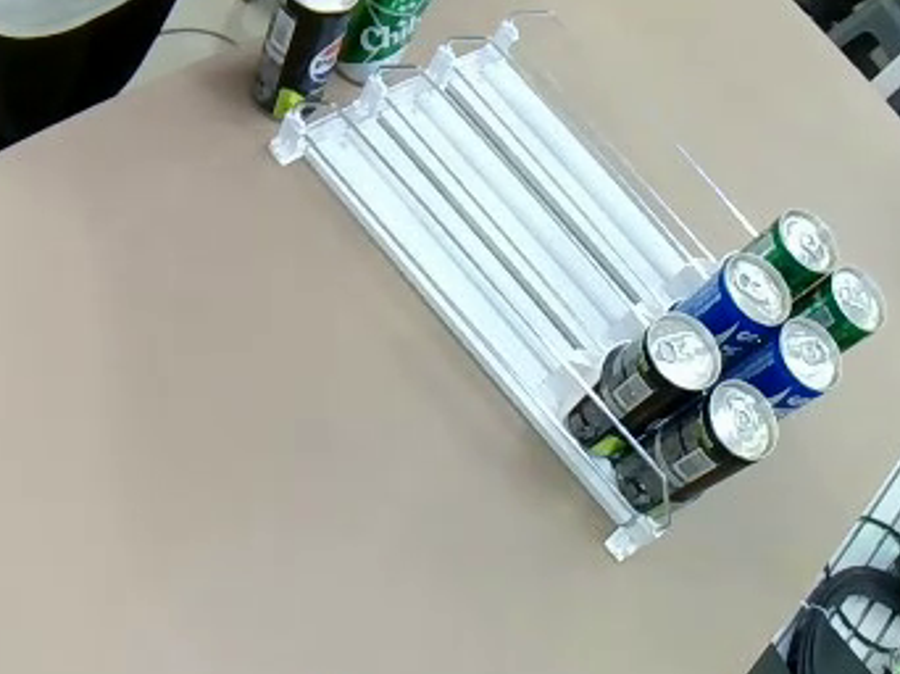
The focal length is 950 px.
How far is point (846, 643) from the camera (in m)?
0.878
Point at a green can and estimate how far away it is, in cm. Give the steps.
Pixel: (796, 246)
Edges: (774, 225), (822, 280)
Apparent size = √((822 − 774)² + (280 − 225)²) = 73 px
Actual size ≈ 5.0 cm
Distance from the camera = focal length × actual size ÷ apparent size = 950 × 5.0 ÷ 73 = 65.1 cm
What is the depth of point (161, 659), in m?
0.487
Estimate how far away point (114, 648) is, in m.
0.476
